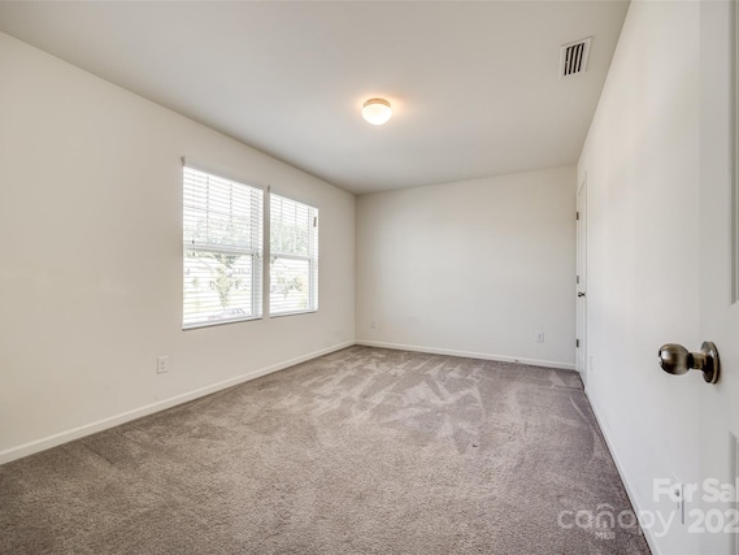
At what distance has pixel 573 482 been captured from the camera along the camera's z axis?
1734mm

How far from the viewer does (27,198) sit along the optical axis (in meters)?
2.00

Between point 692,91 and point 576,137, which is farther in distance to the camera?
point 576,137

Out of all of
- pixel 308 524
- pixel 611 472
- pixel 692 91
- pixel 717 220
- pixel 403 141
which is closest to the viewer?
pixel 717 220

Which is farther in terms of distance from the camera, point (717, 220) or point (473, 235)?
point (473, 235)

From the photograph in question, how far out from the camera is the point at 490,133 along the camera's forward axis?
309cm

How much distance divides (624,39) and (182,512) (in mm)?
3305

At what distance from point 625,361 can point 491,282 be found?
104 inches

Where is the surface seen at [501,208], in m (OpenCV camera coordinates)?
(1.75, -0.91, 4.30)

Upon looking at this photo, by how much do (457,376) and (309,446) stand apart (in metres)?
2.04

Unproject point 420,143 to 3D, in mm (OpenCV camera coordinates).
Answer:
(523, -1370, 3348)

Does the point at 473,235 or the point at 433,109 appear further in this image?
the point at 473,235

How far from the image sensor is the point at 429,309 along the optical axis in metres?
4.78

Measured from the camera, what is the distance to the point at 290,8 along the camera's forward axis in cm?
172

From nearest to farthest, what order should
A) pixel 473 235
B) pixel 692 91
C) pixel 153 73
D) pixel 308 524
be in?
1. pixel 692 91
2. pixel 308 524
3. pixel 153 73
4. pixel 473 235

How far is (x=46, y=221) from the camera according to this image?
81.8 inches

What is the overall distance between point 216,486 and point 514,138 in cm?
363

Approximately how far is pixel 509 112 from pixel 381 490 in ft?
9.49

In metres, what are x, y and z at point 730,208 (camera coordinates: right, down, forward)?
(0.59, -0.11, 0.53)

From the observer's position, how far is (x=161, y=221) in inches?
106

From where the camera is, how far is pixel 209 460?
196 centimetres

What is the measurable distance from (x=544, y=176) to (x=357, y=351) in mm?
3405

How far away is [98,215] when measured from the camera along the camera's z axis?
2.31m
